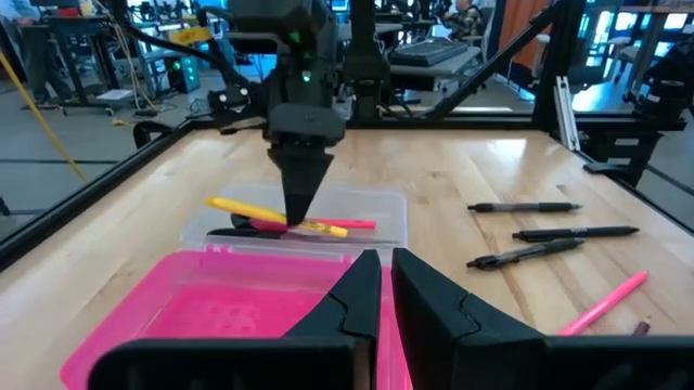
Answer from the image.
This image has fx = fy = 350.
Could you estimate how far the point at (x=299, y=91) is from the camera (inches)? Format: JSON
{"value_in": 12.5}
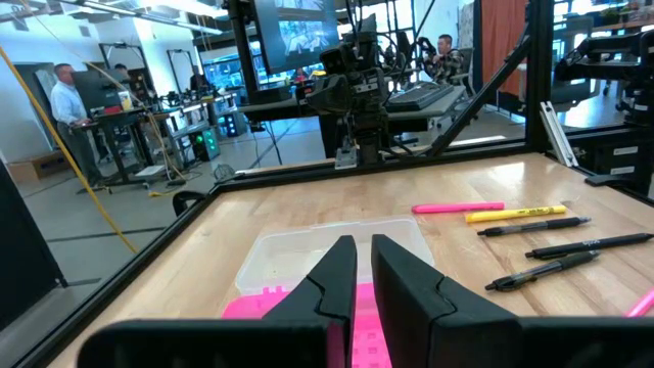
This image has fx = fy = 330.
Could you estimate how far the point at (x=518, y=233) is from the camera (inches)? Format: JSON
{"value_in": 17.0}
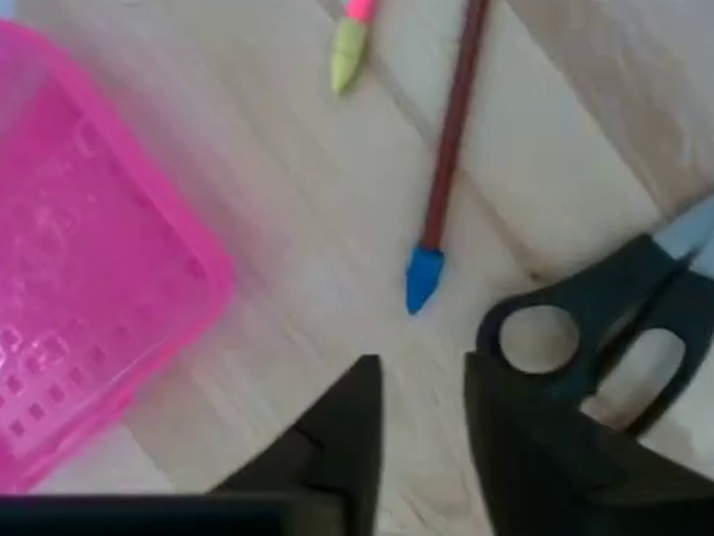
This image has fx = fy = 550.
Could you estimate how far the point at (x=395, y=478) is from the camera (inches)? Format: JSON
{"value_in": 8.9}
